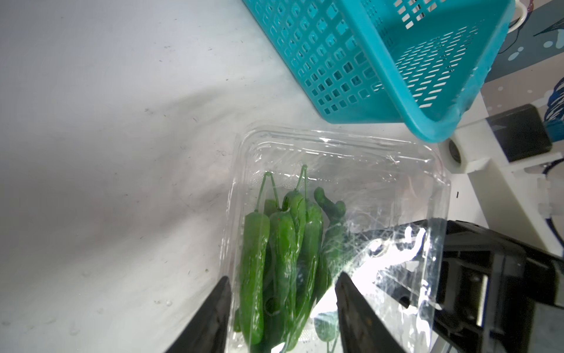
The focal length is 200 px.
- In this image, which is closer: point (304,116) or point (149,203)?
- point (149,203)
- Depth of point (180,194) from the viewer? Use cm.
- 15.0 cm
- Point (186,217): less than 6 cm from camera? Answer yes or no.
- no
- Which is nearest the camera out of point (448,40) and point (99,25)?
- point (99,25)
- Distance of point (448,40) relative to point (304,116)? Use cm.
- 18.5 cm
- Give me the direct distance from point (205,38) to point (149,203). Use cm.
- 13.3 cm
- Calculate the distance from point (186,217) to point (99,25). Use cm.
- 13.9 cm
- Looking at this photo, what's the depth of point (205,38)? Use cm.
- 16.7 cm
